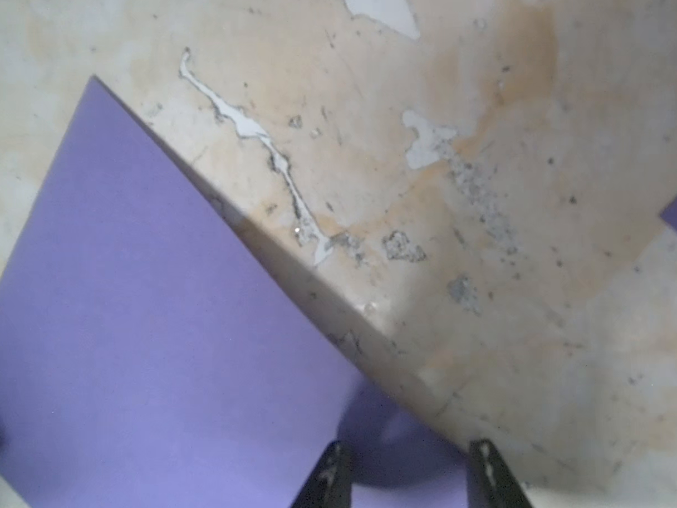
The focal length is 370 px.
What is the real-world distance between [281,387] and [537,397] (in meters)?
0.07

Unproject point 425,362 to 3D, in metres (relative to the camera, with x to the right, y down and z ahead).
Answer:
(0.023, 0.025, 0.093)

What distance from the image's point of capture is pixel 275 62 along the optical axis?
0.09 m

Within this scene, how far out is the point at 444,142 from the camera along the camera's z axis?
79 mm

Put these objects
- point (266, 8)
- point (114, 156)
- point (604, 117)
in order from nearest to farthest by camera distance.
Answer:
point (604, 117), point (266, 8), point (114, 156)

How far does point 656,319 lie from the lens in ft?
0.23

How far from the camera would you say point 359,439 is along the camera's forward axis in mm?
104

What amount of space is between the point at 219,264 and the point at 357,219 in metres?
0.04

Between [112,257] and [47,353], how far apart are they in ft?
0.15

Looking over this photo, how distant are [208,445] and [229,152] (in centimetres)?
8.3

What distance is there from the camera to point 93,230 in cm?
12.0

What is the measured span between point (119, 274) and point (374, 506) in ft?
0.32

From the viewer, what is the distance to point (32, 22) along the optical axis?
110 millimetres

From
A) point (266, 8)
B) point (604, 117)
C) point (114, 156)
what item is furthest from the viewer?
point (114, 156)

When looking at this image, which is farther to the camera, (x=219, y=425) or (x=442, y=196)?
(x=219, y=425)

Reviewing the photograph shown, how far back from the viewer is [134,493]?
141 mm

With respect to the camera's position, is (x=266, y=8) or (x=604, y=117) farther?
(x=266, y=8)

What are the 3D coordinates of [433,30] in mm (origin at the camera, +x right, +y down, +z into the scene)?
(20, -43, 75)

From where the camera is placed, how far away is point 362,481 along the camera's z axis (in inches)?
4.20

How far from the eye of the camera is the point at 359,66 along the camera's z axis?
8.2cm

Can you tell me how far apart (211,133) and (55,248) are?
0.06m

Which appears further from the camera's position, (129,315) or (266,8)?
(129,315)

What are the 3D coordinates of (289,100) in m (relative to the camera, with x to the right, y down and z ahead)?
(-0.011, -0.034, 0.090)
